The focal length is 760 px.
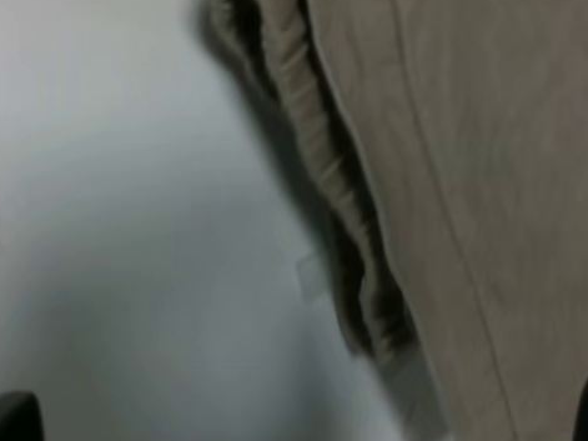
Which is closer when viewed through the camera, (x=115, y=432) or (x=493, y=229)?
(x=115, y=432)

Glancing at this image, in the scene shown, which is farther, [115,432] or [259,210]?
[259,210]

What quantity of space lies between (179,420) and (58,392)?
0.04 m

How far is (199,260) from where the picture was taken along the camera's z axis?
0.20 metres

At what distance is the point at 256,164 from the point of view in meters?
0.22

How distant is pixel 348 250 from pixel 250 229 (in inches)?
1.25

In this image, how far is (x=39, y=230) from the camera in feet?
0.57

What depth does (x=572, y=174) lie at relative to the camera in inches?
9.49

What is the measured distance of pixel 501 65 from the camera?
0.22 meters

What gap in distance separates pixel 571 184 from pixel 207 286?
0.12 meters

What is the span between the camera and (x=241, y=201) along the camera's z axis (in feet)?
0.70

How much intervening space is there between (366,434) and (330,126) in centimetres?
10.9

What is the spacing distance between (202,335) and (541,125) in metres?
0.12

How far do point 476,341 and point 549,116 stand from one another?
7.3cm

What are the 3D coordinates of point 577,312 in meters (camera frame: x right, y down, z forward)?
(0.088, 0.029, 0.240)

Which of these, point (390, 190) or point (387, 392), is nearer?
point (390, 190)

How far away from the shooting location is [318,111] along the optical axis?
186 millimetres

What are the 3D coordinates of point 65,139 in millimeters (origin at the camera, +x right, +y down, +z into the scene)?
(-54, -19, 178)

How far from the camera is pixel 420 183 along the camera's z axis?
202 mm

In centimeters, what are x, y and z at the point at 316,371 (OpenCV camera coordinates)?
(0.7, 4.6, 23.1)

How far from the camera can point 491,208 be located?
0.22 meters
